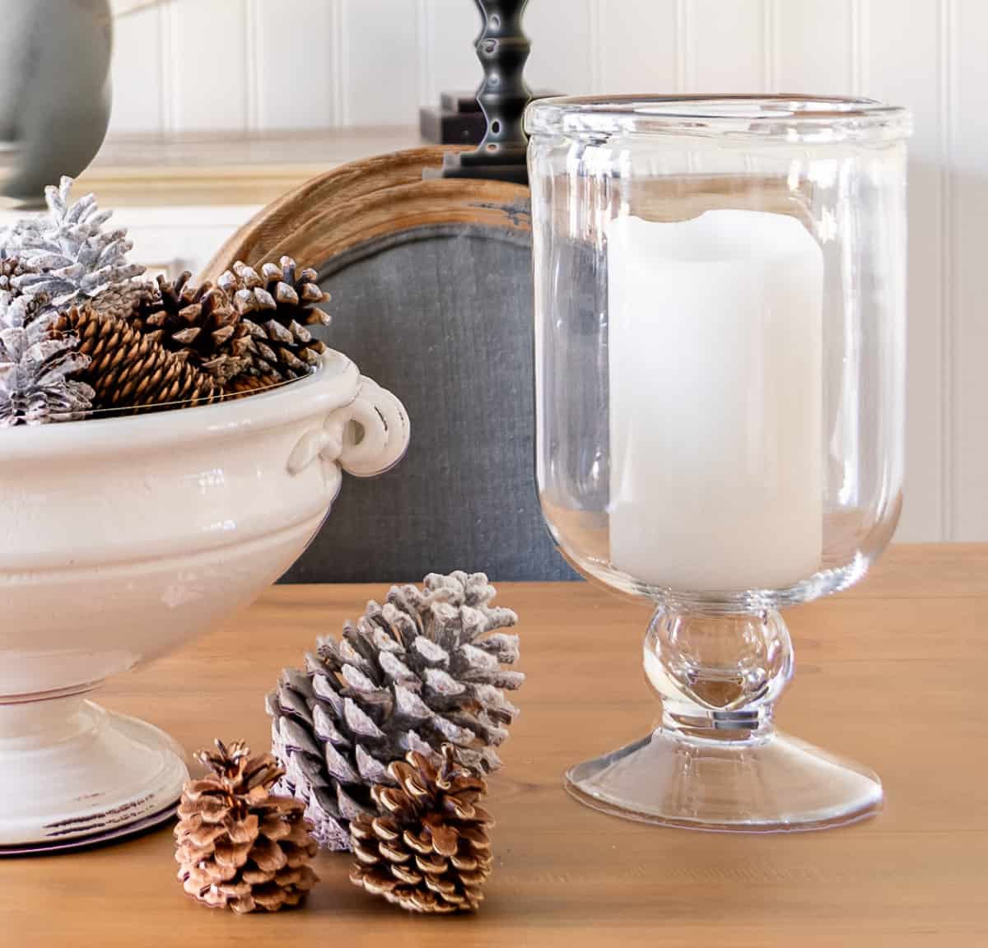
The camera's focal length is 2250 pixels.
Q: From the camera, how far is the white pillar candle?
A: 34.3 inches
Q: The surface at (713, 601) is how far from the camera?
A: 35.6 inches
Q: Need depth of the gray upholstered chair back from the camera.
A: 64.1 inches
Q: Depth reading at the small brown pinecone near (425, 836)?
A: 31.9 inches
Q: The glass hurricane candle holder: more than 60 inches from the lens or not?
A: No
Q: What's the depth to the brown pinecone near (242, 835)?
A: 32.0 inches
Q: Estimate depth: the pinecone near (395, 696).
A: 34.1 inches
